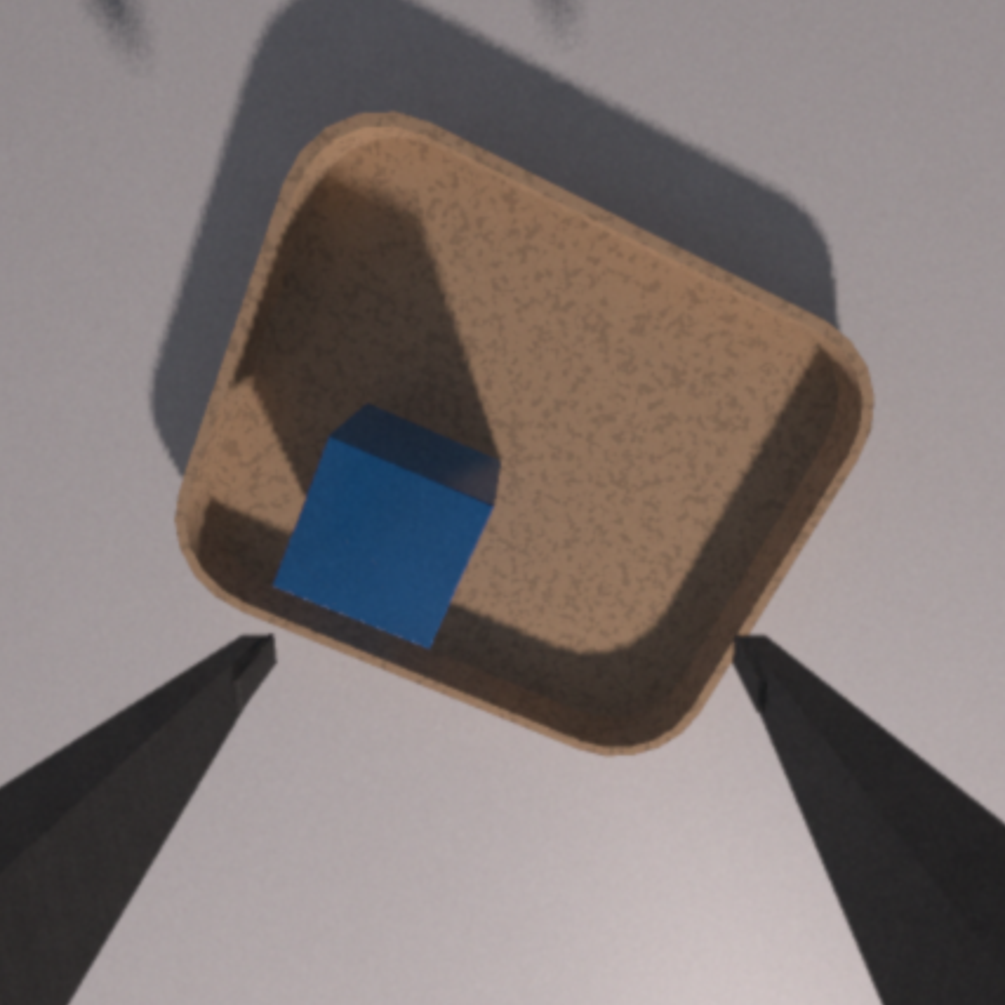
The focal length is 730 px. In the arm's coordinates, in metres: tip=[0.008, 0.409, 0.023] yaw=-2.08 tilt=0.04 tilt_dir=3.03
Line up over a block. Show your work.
Block: at (389, 523)
Where the gripper would land: (511, 523)
Error right in the image ~ -0.028 m
Error up in the image ~ 0.015 m
Image right, in the arm's axes = (cos(yaw), sin(yaw)) = (cos(-2.08), sin(-2.08)) = (-0.487, -0.873)
Image up, in the arm's axes = (-sin(yaw), cos(yaw)) = (0.873, -0.487)
Move = error right * image right + error up * image up = -0.028 * (-0.487, -0.873) + 0.015 * (0.873, -0.487) = (0.027, 0.017) m
Goal = tip + move = (0.008, 0.409) + (0.027, 0.017) = (0.035, 0.426) m
Distance to move = sqrt(0.027**2 + 0.017**2) = 0.032 m
Already lined up (within 0.02 m)? 0.032 >= 0.02, so no
